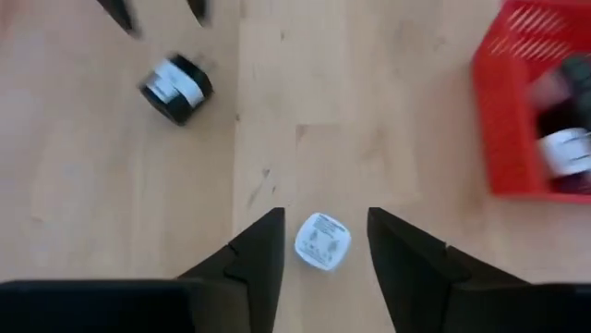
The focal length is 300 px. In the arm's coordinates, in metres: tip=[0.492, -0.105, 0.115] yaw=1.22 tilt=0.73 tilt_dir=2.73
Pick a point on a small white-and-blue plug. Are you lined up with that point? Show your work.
Small white-and-blue plug: pixel (322, 241)
Spot straight below the gripper: (309, 243)
Error right in the image ≈ 0.008 m
Error up in the image ≈ 0.001 m
Image right, in the arm's axes = (cos(yaw), sin(yaw)) = (cos(1.22), sin(1.22)) = (0.344, 0.939)
Image up, in the arm's axes = (-sin(yaw), cos(yaw)) = (-0.939, 0.344)
Move = error right * image right + error up * image up = 0.008 * (0.344, 0.939) + 0.001 * (-0.939, 0.344) = (0.002, 0.008) m
Goal = tip + move = (0.492, -0.105) + (0.002, 0.008) = (0.494, -0.097) m
Distance to move = sqrt(0.002^2 + 0.008^2) = 0.008 m
Lined up (within 0.02 m)? 0.008 < 0.02, so yes
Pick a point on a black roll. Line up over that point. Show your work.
Black roll: pixel (176, 89)
Spot straight below the gripper: (309, 243)
Error right in the image ≈ -0.089 m
Error up in the image ≈ 0.101 m
Image right, in the arm's axes = (cos(yaw), sin(yaw)) = (cos(1.22), sin(1.22)) = (0.344, 0.939)
Image up, in the arm's axes = (-sin(yaw), cos(yaw)) = (-0.939, 0.344)
Move = error right * image right + error up * image up = -0.089 * (0.344, 0.939) + 0.101 * (-0.939, 0.344) = (-0.125, -0.049) m
Goal = tip + move = (0.492, -0.105) + (-0.125, -0.049) = (0.367, -0.154) m
Distance to move = sqrt((-0.125)^2 + (-0.049)^2) = 0.134 m
Lined up to begin with (within 0.02 m)? 0.134 >= 0.02, so no
